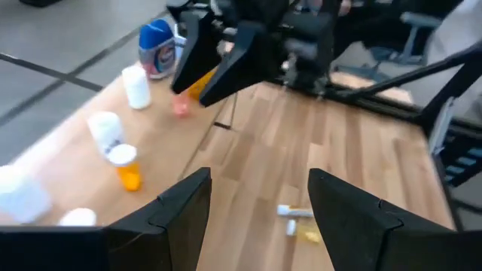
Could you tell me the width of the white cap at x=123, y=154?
approximately 2.6 cm

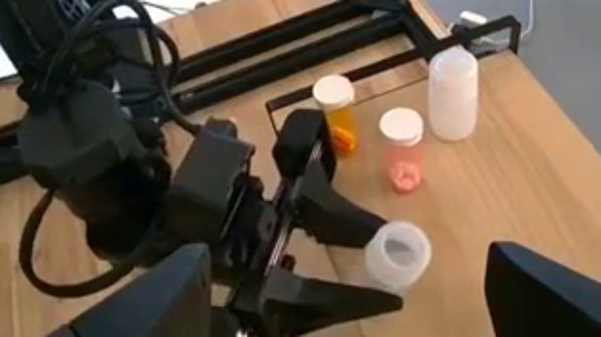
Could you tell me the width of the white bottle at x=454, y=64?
approximately 3.3 cm

